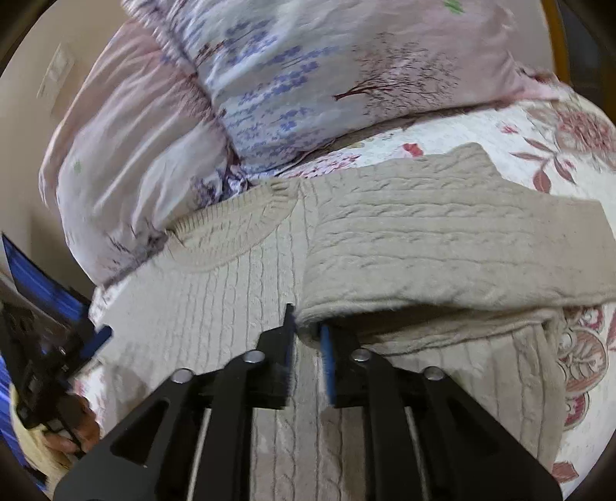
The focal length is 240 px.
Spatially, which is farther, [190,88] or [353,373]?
[190,88]

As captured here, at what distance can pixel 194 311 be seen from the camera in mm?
202

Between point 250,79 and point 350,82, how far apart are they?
102 mm

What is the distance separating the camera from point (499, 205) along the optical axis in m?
0.098

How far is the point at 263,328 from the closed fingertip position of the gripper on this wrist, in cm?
4.5

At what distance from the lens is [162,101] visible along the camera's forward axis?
21.0 cm

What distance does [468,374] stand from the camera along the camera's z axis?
0.271 ft

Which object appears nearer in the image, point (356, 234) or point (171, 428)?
point (171, 428)

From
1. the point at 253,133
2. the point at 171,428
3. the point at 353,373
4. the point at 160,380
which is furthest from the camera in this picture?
the point at 253,133

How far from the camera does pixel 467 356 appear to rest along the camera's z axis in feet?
0.288

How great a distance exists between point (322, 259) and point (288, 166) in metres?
0.192

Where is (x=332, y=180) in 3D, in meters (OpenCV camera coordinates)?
(0.023, -0.064, 0.208)

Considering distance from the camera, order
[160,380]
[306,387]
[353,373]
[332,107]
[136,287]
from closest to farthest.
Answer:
[353,373] < [306,387] < [160,380] < [332,107] < [136,287]

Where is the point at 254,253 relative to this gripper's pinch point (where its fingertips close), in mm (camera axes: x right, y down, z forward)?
(-48, -35, 77)

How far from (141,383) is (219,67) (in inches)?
14.03

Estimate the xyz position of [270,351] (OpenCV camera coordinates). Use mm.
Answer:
(-14, 38, 84)

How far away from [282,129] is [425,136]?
15.1 cm

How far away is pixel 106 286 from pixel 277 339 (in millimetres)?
596

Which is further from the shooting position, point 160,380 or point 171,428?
point 160,380

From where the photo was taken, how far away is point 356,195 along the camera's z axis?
0.484ft

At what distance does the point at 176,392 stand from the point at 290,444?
3.27 inches

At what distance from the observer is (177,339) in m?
0.192

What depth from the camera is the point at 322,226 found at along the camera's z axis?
13.8cm

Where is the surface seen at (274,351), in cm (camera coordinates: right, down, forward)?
(-1.3, 3.8, 8.4)

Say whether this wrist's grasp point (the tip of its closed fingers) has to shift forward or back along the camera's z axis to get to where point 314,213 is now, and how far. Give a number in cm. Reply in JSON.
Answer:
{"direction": "forward", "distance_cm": 6.8}

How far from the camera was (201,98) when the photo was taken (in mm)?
239

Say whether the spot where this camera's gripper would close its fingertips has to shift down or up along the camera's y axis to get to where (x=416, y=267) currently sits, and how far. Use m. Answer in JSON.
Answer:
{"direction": "up", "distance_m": 0.030}
